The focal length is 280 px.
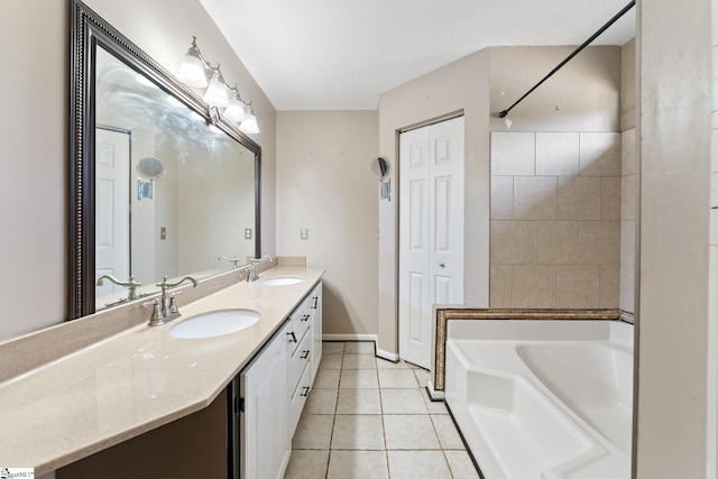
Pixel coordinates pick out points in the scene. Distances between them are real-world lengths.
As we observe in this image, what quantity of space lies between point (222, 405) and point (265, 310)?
0.54m

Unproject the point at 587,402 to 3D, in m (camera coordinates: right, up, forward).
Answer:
(1.41, -1.01, 1.70)

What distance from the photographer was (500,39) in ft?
6.00

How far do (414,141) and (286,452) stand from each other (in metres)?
2.34

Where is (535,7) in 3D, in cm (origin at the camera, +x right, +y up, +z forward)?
(100, 132, 156)

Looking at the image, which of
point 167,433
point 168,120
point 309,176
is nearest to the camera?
point 167,433

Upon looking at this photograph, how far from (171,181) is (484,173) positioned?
190 centimetres

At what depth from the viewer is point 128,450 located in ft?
2.76

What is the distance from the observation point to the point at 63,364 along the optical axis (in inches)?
31.5

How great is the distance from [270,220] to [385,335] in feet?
5.24

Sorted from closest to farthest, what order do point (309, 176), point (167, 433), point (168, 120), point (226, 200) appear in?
point (167, 433) → point (168, 120) → point (226, 200) → point (309, 176)

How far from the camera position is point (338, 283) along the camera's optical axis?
301 cm

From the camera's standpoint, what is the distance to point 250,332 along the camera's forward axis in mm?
1094

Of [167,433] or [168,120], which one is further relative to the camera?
[168,120]

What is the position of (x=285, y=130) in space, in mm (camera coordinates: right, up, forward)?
(-789, 1168, 2957)

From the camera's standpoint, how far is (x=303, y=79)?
2.35 metres

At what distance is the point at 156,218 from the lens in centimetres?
127

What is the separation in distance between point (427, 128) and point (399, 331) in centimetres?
181

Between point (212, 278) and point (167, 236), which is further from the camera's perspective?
point (212, 278)

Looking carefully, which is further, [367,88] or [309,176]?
[309,176]

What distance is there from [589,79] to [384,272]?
206cm

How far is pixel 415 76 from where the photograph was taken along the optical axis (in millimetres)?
2303

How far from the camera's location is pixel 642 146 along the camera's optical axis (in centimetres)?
44
